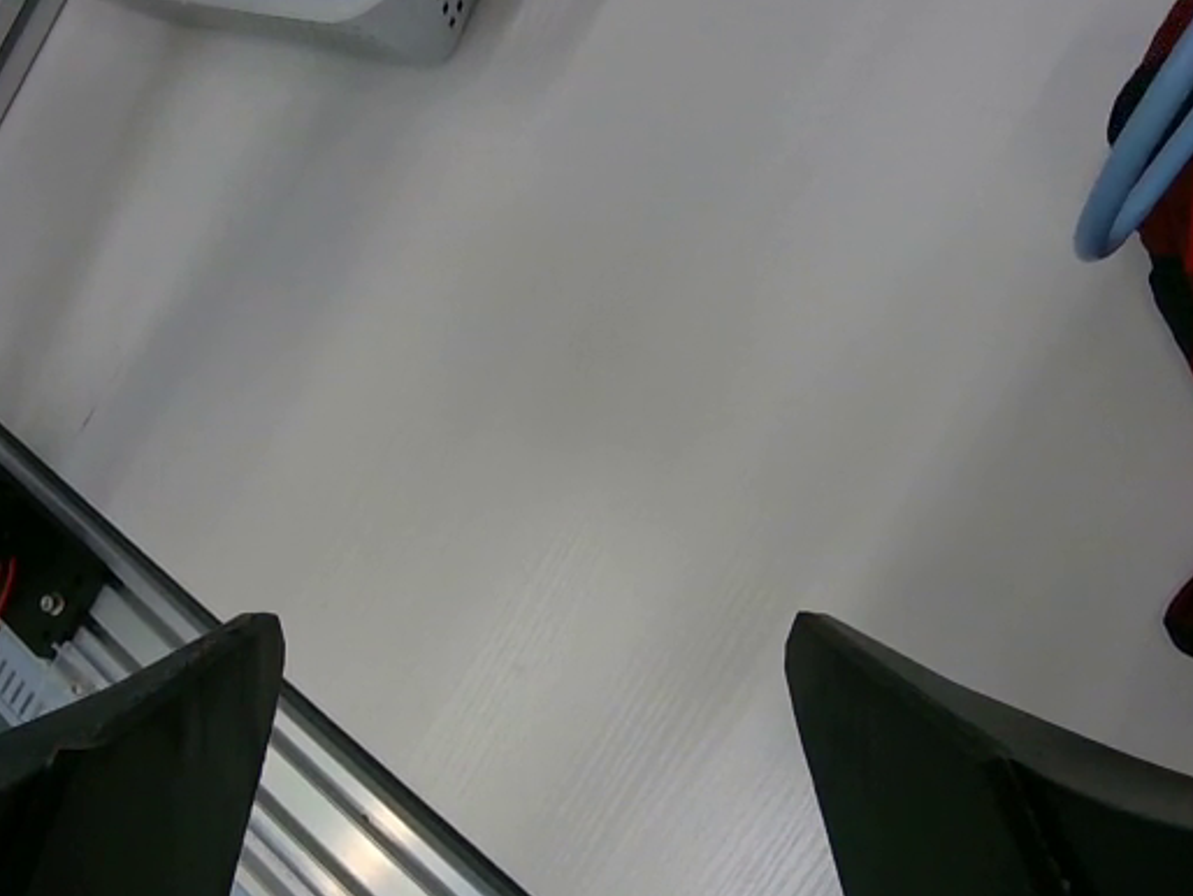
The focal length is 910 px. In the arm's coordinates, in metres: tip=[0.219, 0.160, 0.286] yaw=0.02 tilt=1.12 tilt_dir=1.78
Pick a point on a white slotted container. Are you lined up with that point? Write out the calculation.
White slotted container: pixel (405, 12)
Spot straight below the gripper: (770, 671)
Gap right in the picture ≈ -0.146 m
Gap up in the picture ≈ 0.323 m
Picture right, in the arm's axes = (cos(yaw), sin(yaw)) = (cos(0.02), sin(0.02)) = (1.000, 0.020)
Picture up, in the arm's axes = (-sin(yaw), cos(yaw)) = (-0.020, 1.000)
Move = gap right · picture right + gap up · picture up = -0.146 · (1.000, 0.020) + 0.323 · (-0.020, 1.000) = (-0.152, 0.320) m
New position = tip + move = (0.219, 0.160) + (-0.152, 0.320) = (0.067, 0.480) m
Length of the move = √((-0.152)² + 0.320²) = 0.354 m
Lined up (within 0.02 m)? 0.354 ≥ 0.02, so no
